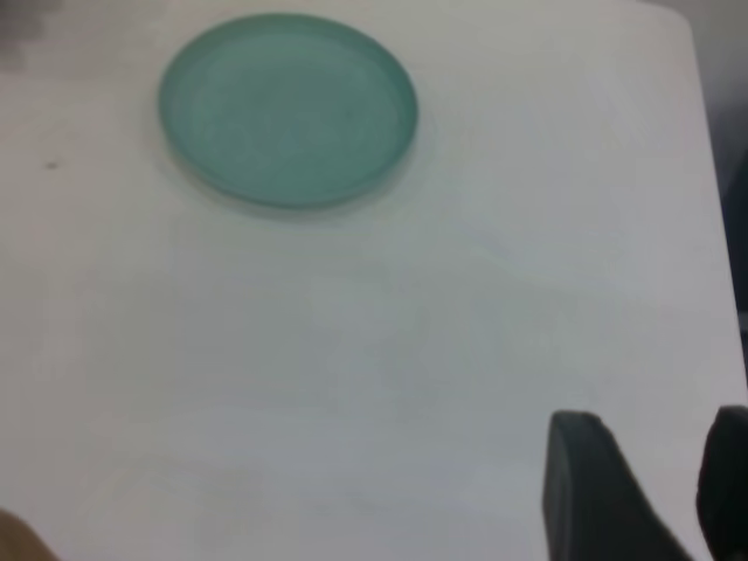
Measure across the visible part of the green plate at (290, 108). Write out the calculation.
Actual size ≈ 20.8 cm
Opposite edges: (159, 111), (417, 111)
Apparent size = 417 − 159 = 258 px
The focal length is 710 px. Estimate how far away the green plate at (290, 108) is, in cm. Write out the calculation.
Distance = focal length × actual size / apparent size = 710 × 20.8 / 258 = 57.2 cm
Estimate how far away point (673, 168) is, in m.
0.595
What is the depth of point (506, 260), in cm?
53.1
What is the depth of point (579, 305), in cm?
51.5
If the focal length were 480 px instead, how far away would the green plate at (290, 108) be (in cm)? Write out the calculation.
Distance = focal length × actual size / apparent size = 480 × 20.8 / 258 = 38.7 cm
